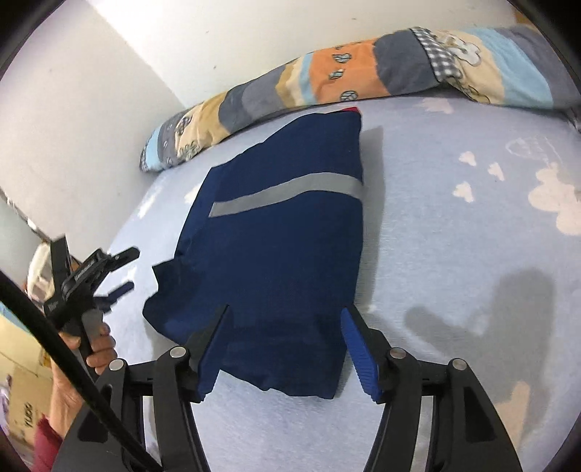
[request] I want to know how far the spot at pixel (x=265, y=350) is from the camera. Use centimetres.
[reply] Roughly 16.9 cm.
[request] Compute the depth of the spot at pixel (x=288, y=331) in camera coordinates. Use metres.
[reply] Roughly 0.170 m.
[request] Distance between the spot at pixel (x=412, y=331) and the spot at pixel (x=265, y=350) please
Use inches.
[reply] Roughly 4.8 in.
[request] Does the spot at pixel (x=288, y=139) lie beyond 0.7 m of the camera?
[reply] Nope.
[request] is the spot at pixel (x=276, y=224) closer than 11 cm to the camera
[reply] Nope.
